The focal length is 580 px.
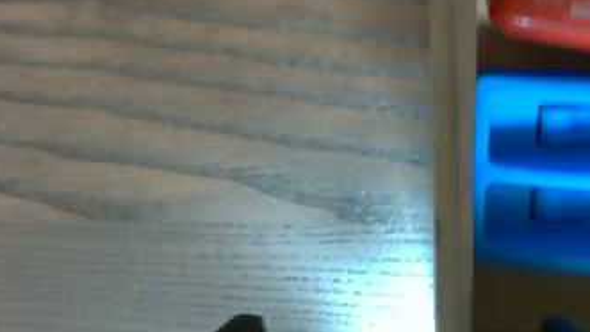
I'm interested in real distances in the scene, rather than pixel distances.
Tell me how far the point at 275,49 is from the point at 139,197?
66mm

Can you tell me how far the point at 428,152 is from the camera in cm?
17.1

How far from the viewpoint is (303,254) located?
190 millimetres

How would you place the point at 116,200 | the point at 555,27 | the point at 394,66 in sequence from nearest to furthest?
the point at 555,27 → the point at 394,66 → the point at 116,200

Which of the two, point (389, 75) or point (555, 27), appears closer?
point (555, 27)

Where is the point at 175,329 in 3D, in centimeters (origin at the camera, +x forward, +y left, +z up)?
(20.9, 3.9, -5.5)

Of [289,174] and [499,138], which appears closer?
[499,138]

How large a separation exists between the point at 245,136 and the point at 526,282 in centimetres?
9.8

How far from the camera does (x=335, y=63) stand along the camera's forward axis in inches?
6.67

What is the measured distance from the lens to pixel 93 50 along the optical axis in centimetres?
18.4

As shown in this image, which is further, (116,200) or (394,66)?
(116,200)

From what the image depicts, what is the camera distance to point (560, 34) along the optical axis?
0.130m

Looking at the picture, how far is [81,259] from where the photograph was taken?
20.8 cm

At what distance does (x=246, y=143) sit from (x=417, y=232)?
6.0 centimetres

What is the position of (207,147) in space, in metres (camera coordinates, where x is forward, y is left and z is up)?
(0.186, 0.026, 0.006)

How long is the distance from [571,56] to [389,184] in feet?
0.214

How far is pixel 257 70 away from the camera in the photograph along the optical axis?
17.5 centimetres

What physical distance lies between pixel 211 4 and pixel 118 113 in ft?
0.149

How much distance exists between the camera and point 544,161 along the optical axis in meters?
0.145

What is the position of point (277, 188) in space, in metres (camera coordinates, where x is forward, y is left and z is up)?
(0.185, 0.005, -0.007)

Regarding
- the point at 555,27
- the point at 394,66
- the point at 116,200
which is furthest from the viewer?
the point at 116,200

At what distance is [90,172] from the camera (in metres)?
0.197

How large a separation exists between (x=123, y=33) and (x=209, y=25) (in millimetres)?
26
